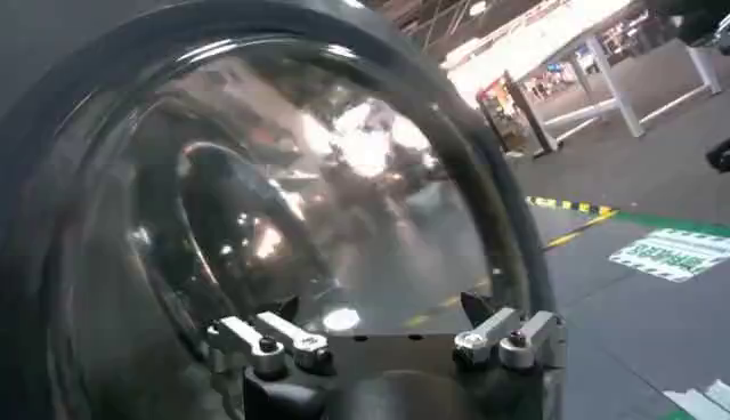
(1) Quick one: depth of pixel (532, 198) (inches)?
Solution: Roughly 104.4 inches from the viewpoint.
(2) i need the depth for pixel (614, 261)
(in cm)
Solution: Close to 123.7 centimeters.
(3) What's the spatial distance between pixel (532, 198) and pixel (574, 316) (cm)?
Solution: Best guess: 171.4 centimeters.
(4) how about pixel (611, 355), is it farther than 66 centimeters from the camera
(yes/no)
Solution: yes
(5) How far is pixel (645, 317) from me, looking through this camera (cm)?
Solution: Somewhere near 91.6 centimeters.
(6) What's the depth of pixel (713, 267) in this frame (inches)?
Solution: The depth is 37.1 inches.
